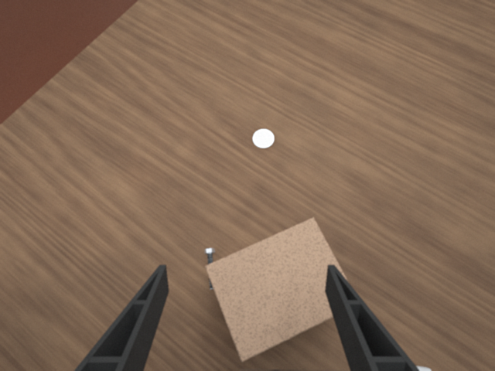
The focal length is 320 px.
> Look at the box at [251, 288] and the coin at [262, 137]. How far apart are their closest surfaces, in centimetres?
12 cm
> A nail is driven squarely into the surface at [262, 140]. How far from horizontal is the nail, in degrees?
90 deg
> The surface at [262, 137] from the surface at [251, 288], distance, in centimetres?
20 cm
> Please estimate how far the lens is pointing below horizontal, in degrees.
69 deg
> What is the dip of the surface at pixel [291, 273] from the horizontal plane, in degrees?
0 deg
